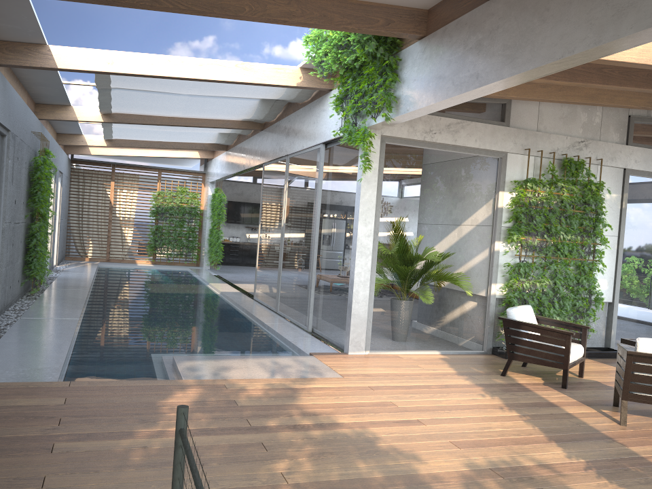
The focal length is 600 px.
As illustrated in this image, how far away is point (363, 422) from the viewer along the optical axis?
4.66 metres

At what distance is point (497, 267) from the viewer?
785 cm

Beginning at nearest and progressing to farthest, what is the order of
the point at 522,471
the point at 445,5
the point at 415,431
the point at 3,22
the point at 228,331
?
the point at 522,471 → the point at 415,431 → the point at 445,5 → the point at 3,22 → the point at 228,331

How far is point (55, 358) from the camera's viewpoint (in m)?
6.02

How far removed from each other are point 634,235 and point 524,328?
3.33m

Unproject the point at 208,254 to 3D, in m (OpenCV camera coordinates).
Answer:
(-3.59, 0.30, 18.38)

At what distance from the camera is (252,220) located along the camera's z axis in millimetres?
21840

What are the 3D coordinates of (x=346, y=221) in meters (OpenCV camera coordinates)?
(0.26, -0.30, 7.81)

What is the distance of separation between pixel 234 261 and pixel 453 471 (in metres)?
18.1

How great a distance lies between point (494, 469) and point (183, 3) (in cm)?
435

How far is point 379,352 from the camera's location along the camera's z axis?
7354mm

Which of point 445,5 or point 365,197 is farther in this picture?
point 365,197

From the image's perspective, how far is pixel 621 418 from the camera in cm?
507

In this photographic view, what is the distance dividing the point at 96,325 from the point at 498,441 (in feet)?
19.6

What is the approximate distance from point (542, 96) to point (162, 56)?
474cm

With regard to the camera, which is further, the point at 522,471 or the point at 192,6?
the point at 192,6

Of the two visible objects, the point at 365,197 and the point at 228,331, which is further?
the point at 228,331

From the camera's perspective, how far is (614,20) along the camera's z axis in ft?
11.7

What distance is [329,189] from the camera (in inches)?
335

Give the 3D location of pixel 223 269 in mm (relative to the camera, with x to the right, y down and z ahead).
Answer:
(-3329, 803, 19530)

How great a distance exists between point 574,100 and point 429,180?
6.78ft

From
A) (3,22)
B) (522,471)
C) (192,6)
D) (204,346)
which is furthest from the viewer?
(204,346)

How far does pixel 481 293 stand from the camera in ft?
25.7
